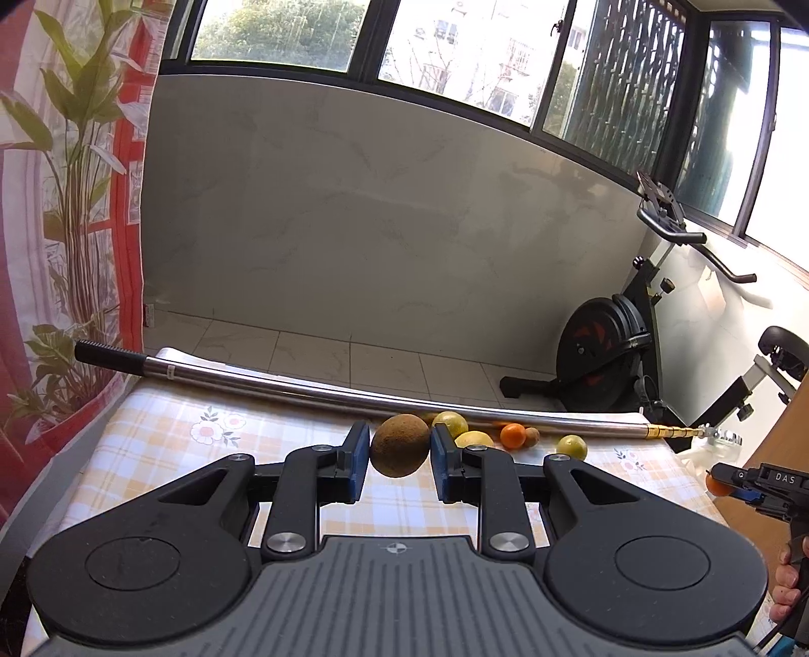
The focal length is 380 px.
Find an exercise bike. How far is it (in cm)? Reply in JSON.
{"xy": [608, 354], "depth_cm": 123.7}
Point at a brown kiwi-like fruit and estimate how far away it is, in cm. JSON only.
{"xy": [400, 446], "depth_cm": 14.1}
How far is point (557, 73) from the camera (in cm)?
118.7
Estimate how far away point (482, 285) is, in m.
1.517
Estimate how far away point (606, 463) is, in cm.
52.2
